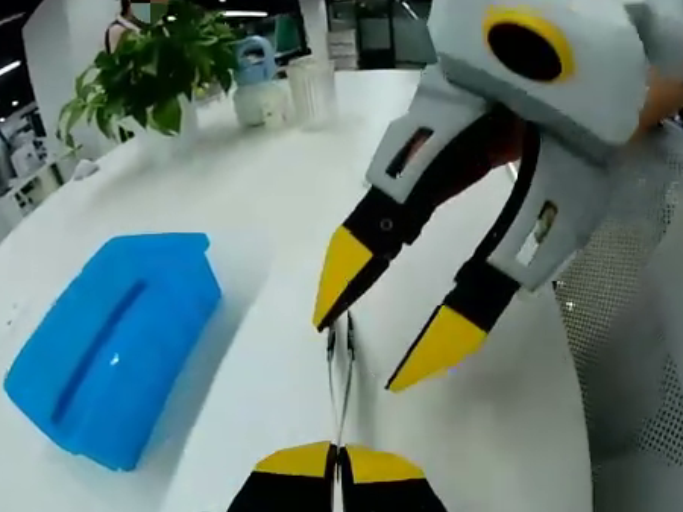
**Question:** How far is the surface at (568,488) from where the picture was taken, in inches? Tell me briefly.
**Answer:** The estimated depth of the surface at (568,488) from the camera is 3.9 in.

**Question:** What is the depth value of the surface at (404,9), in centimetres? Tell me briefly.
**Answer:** The camera sees the surface at (404,9) at a depth of 436.1 cm.

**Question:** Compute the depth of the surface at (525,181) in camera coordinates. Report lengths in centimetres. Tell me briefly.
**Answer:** The surface at (525,181) is at a depth of 10.5 cm.

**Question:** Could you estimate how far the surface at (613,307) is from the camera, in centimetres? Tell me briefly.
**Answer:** Looking through the camera, the surface at (613,307) is about 17.4 cm away.

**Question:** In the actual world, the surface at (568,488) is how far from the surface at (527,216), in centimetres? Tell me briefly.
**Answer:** Measured point to point, the surface at (568,488) and the surface at (527,216) are 13.8 cm apart.

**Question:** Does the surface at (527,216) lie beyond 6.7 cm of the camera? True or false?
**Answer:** True.

